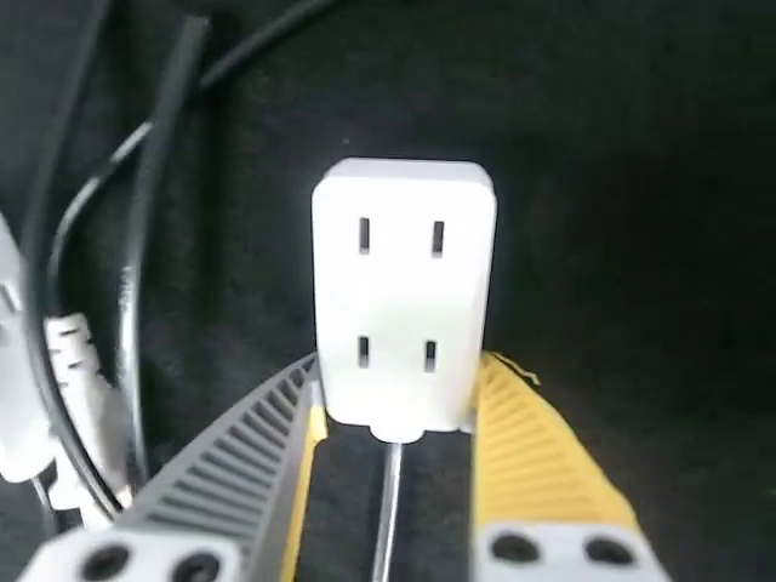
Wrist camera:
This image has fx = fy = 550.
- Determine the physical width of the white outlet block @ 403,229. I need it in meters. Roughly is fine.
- 0.03 m
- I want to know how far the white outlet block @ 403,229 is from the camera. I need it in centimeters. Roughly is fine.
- 9 cm
